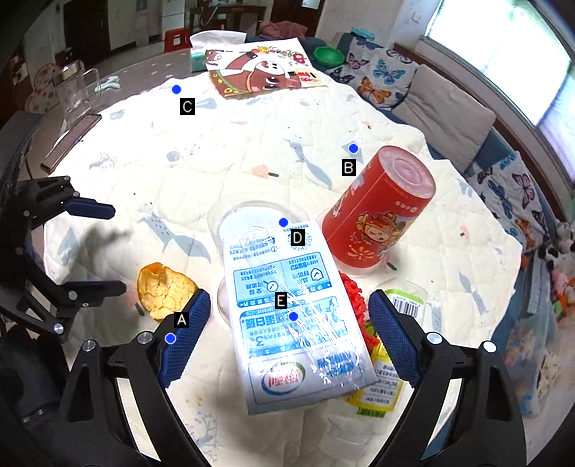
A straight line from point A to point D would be 18cm long.
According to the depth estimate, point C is 36cm from the camera.
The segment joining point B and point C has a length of 39cm.
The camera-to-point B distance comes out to 33cm.
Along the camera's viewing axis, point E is 11cm out.
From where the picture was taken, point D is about 24cm away.
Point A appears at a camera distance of 7cm.
